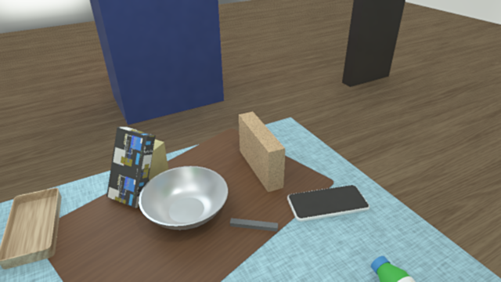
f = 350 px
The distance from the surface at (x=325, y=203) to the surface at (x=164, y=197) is 33.7 cm.
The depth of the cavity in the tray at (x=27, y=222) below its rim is 2.0 cm.
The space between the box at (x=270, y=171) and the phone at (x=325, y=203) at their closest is 3.1 cm.
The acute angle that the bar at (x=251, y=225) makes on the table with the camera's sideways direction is 9°.
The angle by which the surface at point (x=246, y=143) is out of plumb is 0°.
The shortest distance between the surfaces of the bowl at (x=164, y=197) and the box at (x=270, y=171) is 9.1 cm.
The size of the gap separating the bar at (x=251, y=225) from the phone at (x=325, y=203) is 4.1 cm.
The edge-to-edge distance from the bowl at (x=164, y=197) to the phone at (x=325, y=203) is 13.3 cm.
